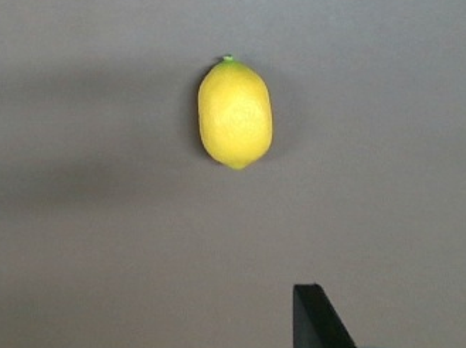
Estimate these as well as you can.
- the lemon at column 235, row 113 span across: 60 mm
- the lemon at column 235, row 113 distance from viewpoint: 428 mm
